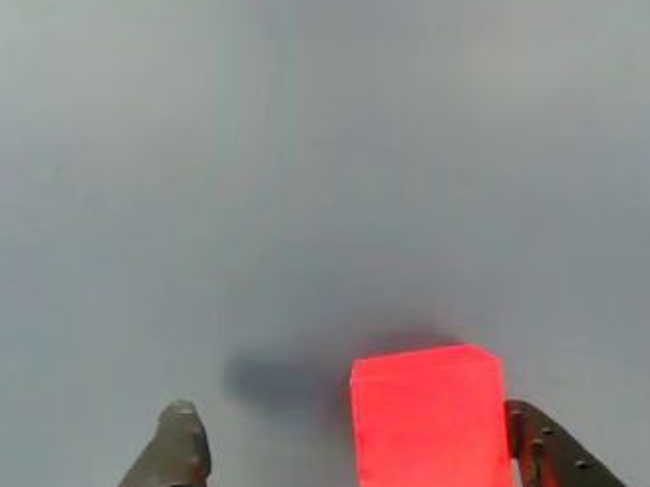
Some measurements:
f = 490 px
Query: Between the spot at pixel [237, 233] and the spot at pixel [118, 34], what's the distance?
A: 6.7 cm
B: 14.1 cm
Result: A: 6.7 cm
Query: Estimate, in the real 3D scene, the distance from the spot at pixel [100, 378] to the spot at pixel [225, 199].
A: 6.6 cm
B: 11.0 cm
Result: A: 6.6 cm
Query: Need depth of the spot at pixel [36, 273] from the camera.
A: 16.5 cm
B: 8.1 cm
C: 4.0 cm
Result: A: 16.5 cm
